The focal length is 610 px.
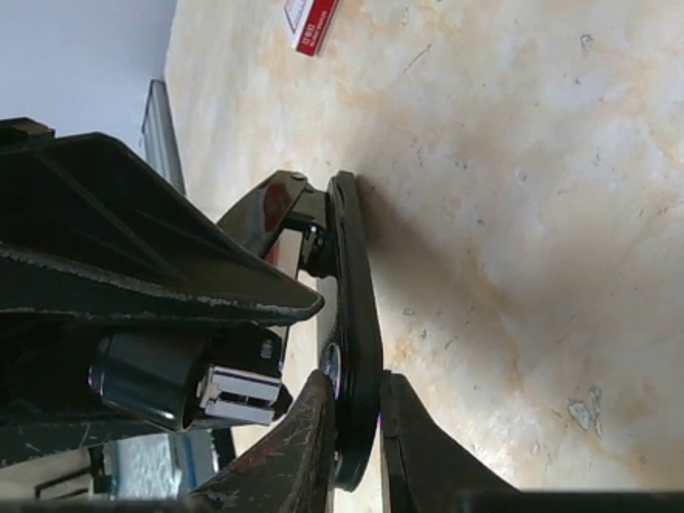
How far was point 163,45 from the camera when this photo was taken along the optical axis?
0.781 m

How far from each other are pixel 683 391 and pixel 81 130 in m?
0.842

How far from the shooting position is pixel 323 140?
30.8cm

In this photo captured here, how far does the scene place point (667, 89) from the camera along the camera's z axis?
13.5cm

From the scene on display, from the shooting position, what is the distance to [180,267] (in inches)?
6.17

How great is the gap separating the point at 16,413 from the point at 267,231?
0.091 meters

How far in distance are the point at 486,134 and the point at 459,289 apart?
0.164 ft

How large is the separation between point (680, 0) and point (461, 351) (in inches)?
4.45

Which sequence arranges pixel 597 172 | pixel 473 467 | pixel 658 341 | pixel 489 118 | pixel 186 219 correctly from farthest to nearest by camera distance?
pixel 489 118 > pixel 186 219 > pixel 597 172 > pixel 658 341 > pixel 473 467

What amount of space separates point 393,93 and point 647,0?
11.8 cm

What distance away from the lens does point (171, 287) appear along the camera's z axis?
0.145 m

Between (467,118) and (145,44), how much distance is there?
0.670m

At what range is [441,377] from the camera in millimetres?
203

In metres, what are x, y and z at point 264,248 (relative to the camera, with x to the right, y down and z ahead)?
(-0.025, -0.002, 0.200)

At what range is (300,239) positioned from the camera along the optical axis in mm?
210

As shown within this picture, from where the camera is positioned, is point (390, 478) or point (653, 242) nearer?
point (390, 478)

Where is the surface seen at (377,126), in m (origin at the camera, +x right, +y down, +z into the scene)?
(0.015, -0.054, 0.257)

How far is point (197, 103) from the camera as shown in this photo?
1.865ft

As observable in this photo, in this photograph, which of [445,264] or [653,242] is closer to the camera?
[653,242]

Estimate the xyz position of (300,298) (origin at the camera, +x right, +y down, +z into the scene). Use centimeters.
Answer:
(-1.1, 1.1, 16.0)

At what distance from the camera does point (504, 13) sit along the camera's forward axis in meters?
0.189

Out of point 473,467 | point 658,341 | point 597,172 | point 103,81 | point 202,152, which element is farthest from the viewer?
point 103,81

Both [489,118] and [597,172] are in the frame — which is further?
[489,118]
